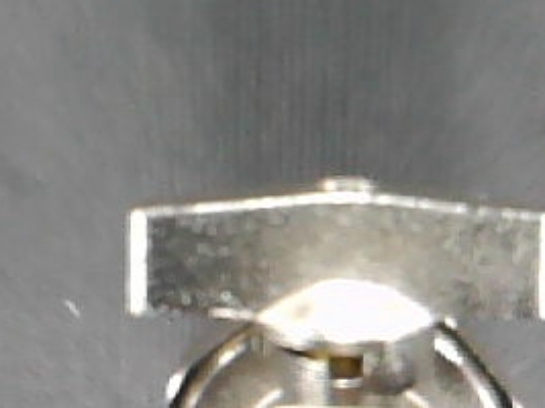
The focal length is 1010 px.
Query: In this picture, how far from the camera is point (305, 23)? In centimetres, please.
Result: ~23.3 cm
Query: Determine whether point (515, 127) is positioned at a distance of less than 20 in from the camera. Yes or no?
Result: yes
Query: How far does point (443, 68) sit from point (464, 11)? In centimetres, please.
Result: ~1.4 cm
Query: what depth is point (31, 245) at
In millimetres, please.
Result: ~231 mm
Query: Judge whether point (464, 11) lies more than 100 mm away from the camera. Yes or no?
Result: yes
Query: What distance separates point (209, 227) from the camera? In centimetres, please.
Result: ~11.8 cm
